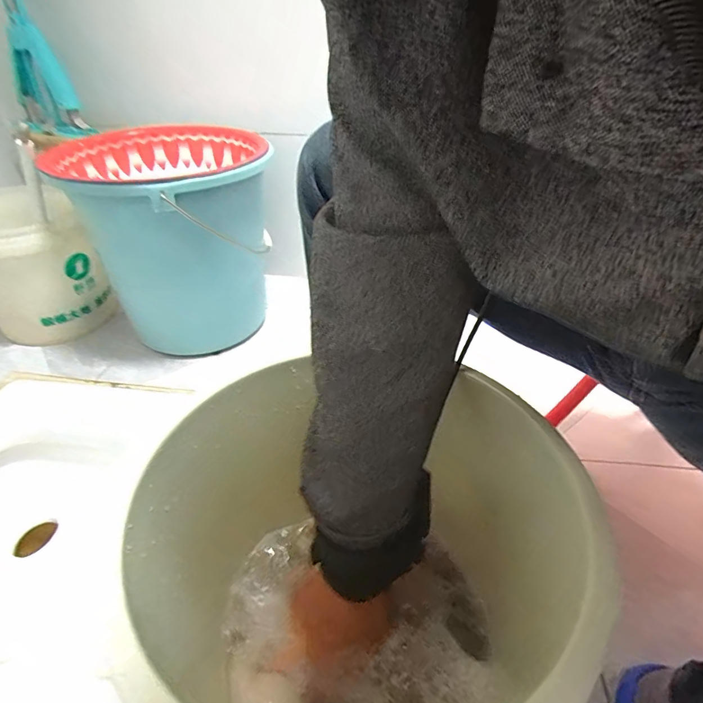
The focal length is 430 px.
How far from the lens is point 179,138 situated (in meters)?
0.973

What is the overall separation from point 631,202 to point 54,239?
1019mm

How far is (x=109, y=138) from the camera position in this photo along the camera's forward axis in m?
0.962

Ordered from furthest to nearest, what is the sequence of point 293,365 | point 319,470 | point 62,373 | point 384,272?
point 62,373, point 293,365, point 319,470, point 384,272

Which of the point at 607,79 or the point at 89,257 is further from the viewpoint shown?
the point at 89,257

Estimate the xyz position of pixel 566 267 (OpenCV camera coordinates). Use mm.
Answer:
(92, -36, 185)

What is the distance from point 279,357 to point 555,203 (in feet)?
3.414

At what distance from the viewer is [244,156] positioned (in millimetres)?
921

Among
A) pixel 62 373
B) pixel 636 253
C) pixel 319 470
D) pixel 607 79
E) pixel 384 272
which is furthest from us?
pixel 62 373

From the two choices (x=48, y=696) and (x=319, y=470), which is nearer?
(x=319, y=470)

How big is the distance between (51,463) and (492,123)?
1.009 metres

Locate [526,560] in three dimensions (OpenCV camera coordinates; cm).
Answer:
(17.6, 21.1, 43.5)

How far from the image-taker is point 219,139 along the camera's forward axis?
95.8 cm

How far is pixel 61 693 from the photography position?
0.454 metres

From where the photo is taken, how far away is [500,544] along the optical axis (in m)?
0.450

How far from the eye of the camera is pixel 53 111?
3.389 ft

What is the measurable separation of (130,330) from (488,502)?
91.1cm

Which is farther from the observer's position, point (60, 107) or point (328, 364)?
point (60, 107)

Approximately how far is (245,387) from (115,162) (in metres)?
0.815

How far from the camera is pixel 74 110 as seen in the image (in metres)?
1.039

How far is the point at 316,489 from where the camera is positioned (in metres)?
0.335

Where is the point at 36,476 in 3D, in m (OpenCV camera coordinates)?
(-0.613, 0.242, 0.840)

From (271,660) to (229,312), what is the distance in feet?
2.490
